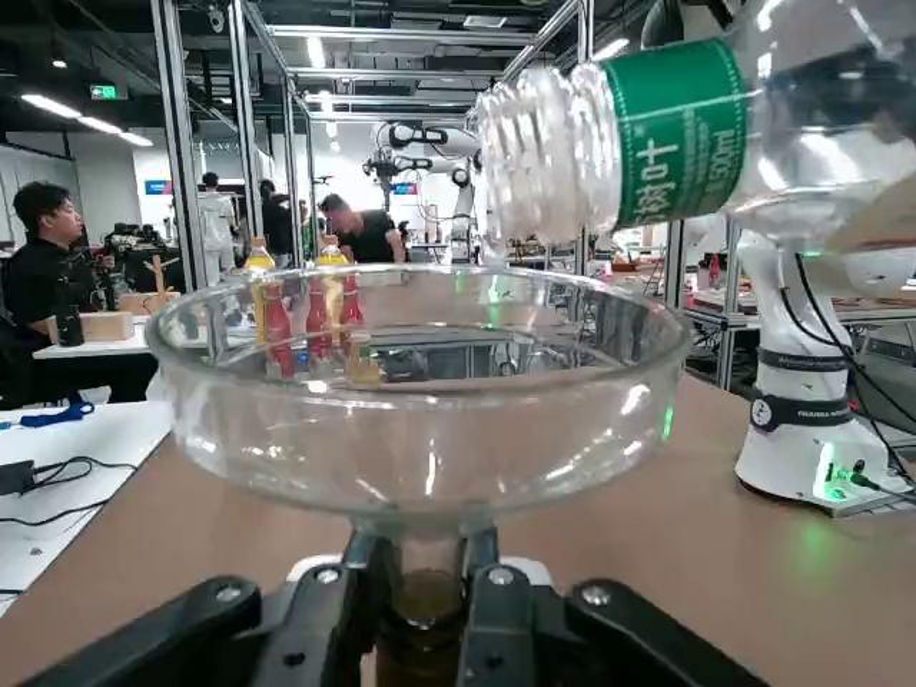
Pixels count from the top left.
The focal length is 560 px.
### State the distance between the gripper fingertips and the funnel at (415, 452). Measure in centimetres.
6.9 cm.

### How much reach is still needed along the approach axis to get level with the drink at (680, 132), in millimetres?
49 mm.

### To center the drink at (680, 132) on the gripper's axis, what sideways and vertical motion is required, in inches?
Right: 3.2 in / up: 4.7 in.

